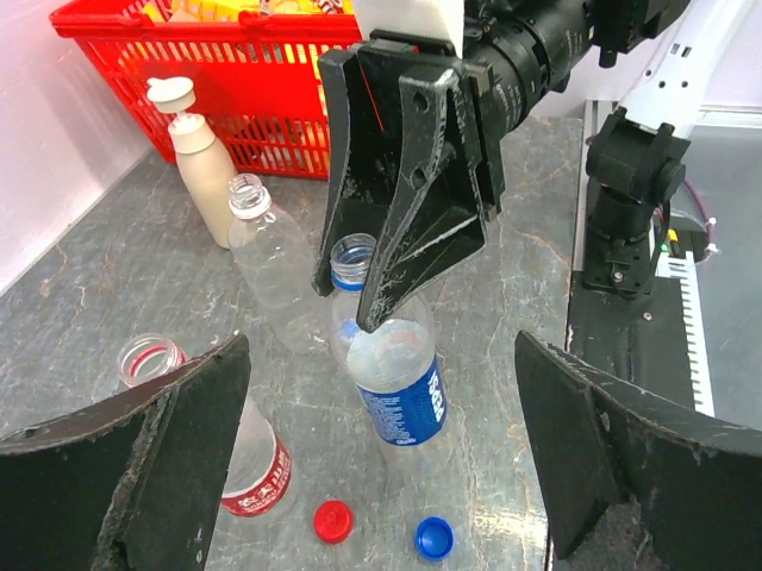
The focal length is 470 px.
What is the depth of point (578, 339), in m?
0.475
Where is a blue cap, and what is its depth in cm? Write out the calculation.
Location: (435, 538)
Endpoints: (416, 538), (453, 538)
Size in pixels = 453 − 416 = 37 px
Actual size ≈ 2.9 cm
Depth = focal length × actual size / size in pixels = 470 × 2.9 / 37 = 36.8 cm
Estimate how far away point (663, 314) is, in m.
0.480
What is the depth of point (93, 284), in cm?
60.3
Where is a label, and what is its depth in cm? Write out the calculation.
Location: (408, 415)
Endpoints: (372, 422), (444, 393)
Size in pixels = √((444 − 372)² + (422 − 393)²) = 78 px
Actual size ≈ 5.2 cm
Depth = focal length × actual size / size in pixels = 470 × 5.2 / 78 = 31.3 cm
